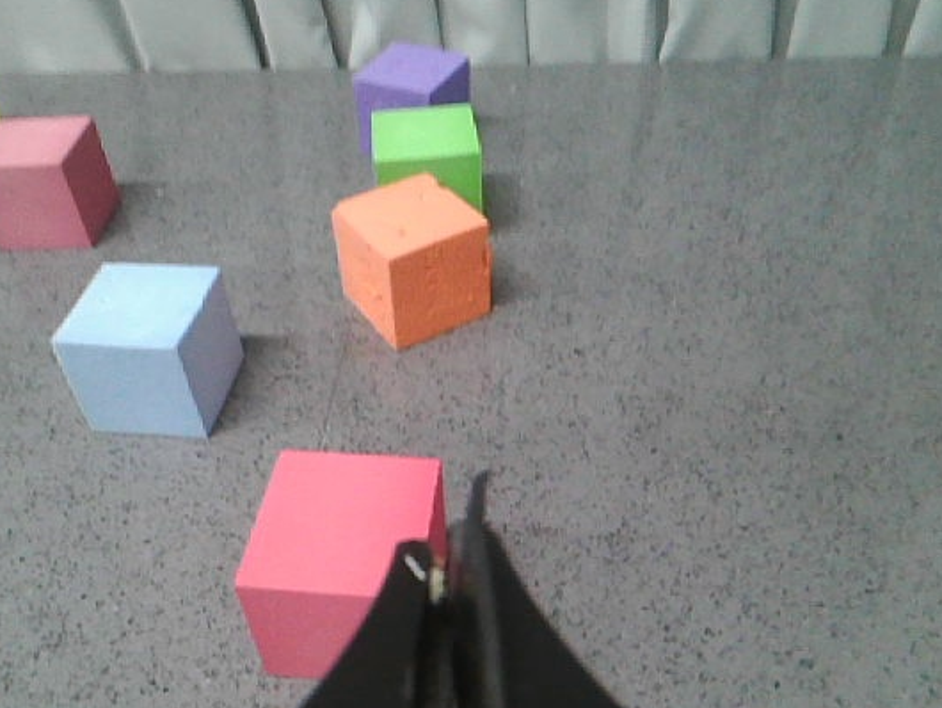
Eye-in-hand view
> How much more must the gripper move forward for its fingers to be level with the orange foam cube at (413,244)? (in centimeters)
32.3
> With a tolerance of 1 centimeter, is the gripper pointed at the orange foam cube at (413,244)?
No.
